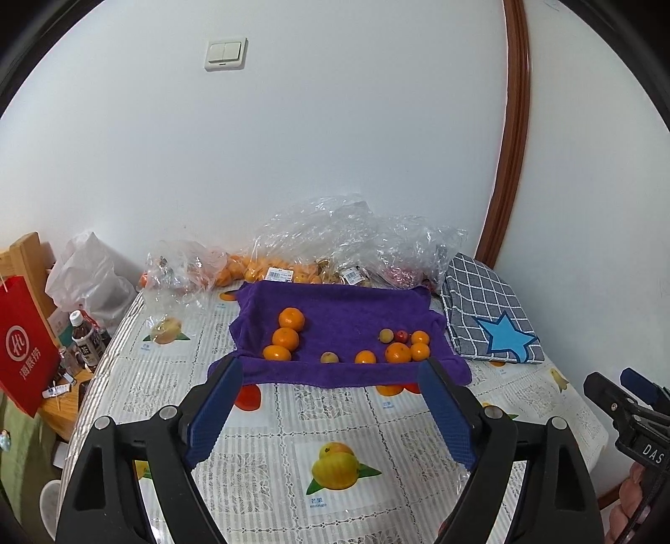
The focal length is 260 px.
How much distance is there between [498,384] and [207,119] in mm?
785

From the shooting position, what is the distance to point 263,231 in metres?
0.554

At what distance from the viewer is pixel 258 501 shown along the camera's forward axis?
0.190 metres

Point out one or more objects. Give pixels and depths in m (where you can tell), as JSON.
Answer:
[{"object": "purple towel", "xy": [335, 318], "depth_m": 0.473}, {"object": "red bag", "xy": [25, 347]}, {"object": "table", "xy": [335, 419], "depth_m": 0.299}, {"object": "small red fruit", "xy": [402, 335], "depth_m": 0.426}, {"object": "bottle", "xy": [86, 341]}, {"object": "blue star", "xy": [508, 337], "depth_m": 0.442}]

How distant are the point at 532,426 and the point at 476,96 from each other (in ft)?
2.662

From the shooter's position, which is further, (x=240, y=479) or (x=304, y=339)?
(x=304, y=339)

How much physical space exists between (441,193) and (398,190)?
13.9cm

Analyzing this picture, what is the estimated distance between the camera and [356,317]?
1.586 feet

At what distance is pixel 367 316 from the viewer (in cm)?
49.1

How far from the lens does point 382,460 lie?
0.252 metres

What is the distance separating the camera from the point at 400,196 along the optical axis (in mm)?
622

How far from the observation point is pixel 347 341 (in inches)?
16.70

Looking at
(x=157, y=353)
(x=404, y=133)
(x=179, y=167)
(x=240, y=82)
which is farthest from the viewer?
(x=404, y=133)

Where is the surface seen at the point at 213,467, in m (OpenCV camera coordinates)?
(-0.129, 0.196, 0.212)

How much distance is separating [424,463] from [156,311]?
46.3 centimetres

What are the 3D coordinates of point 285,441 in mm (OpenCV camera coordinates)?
(-53, 177, 262)

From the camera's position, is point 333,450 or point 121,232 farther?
point 121,232

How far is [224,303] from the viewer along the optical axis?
0.472 meters
